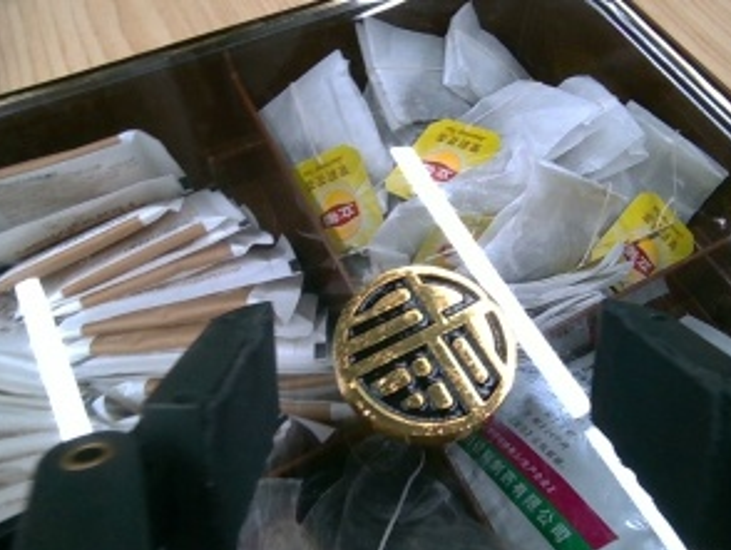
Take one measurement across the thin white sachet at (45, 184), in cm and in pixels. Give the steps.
Actual span ≈ 1.6 cm
Edge pixels: (39, 160), (53, 213)
Span in the image = √((53 - 39)² + (213 - 160)²) = 55 px
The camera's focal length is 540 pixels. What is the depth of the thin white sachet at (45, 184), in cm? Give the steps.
Depth = focal length × actual span / span in the image = 540 × 1.6 / 55 = 15.7 cm
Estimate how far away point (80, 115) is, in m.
0.159
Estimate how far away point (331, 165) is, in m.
0.171
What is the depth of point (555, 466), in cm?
13.2
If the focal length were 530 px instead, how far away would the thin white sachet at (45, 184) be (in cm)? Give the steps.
Depth = focal length × actual span / span in the image = 530 × 1.6 / 55 = 15.4 cm
